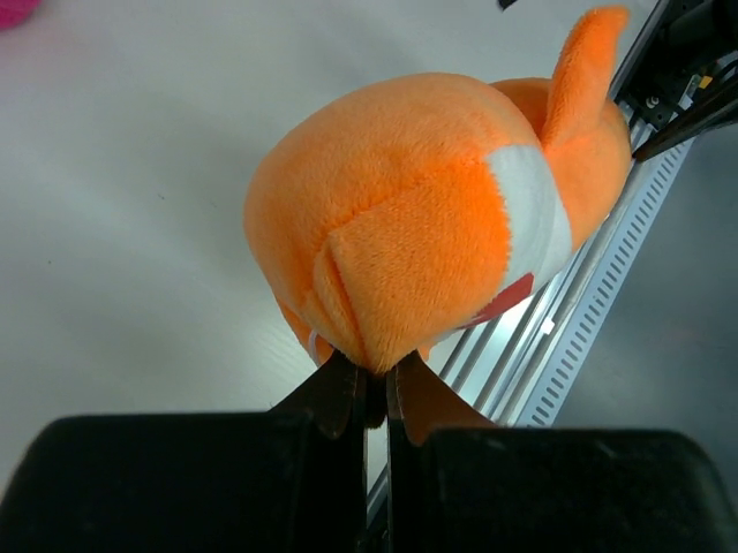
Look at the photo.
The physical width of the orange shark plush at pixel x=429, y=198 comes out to 0.071 metres.
